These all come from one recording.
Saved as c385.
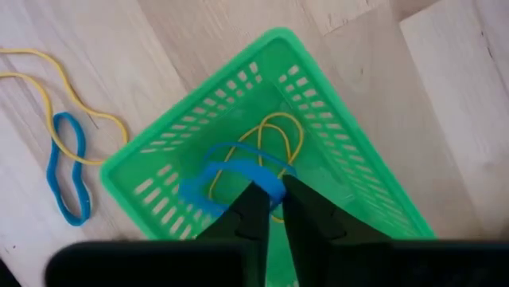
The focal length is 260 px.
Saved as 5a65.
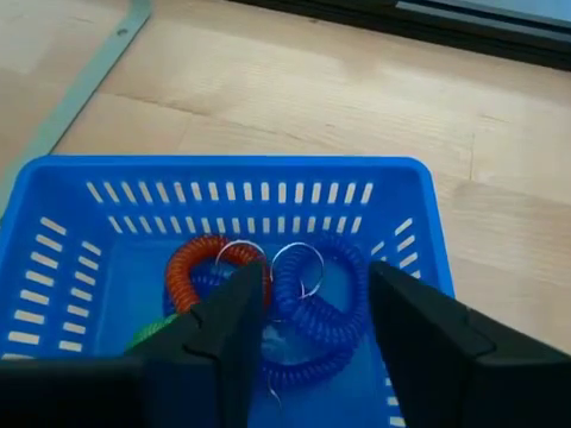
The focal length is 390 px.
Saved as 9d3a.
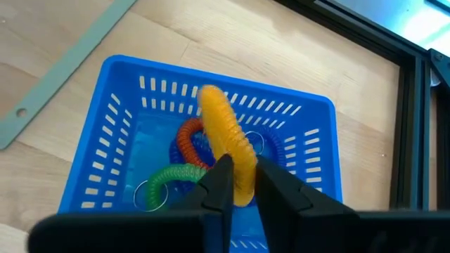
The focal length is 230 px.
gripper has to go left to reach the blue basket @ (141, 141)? yes
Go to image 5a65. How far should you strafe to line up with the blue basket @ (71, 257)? 9.8 cm to the left
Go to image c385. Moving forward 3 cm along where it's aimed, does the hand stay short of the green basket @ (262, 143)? yes
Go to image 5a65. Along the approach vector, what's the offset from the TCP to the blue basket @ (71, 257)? about 4.6 cm
